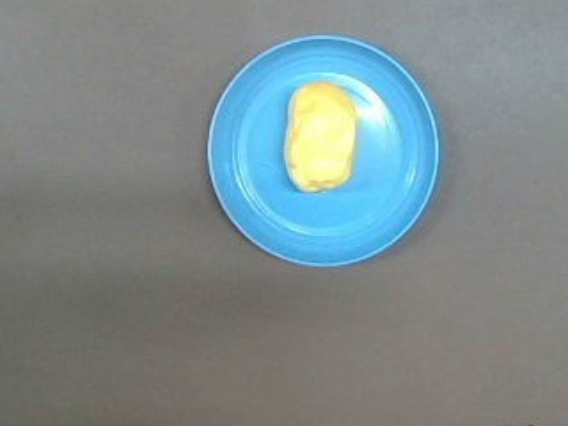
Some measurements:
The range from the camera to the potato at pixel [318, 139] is 21.6 inches.
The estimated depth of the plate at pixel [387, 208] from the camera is 23.4 inches.
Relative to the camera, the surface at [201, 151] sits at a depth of 24.2 inches.
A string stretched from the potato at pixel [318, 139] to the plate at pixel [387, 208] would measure 3.7 inches.
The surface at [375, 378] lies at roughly 24.7 inches from the camera.
